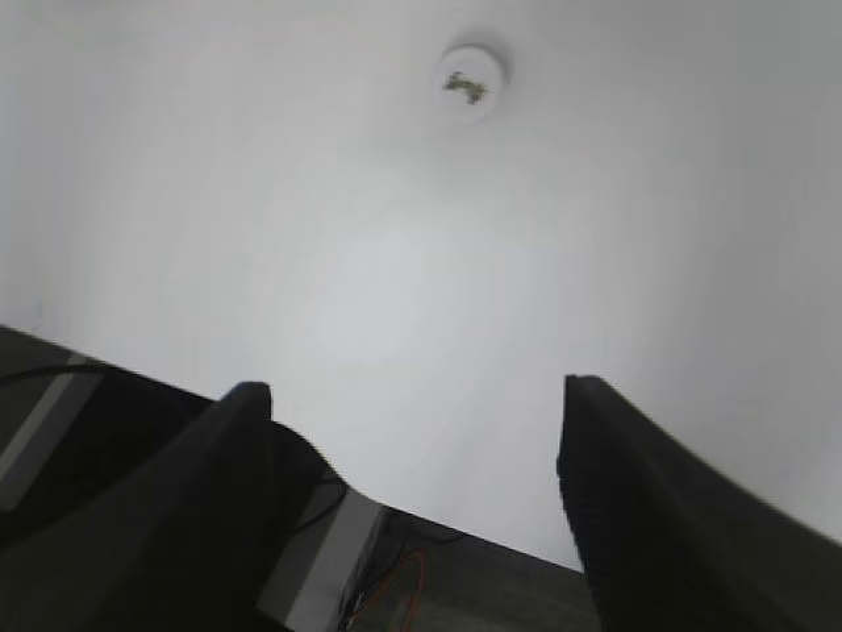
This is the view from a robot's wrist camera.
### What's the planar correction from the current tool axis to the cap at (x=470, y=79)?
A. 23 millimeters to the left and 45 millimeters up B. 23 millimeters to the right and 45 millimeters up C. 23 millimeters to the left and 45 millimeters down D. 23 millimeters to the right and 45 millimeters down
B. 23 millimeters to the right and 45 millimeters up

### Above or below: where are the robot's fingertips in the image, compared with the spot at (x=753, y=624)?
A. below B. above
B. above

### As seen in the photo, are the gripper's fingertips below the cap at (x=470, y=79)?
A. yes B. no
A. yes

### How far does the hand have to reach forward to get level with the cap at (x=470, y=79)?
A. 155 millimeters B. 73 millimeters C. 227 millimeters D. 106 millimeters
A. 155 millimeters

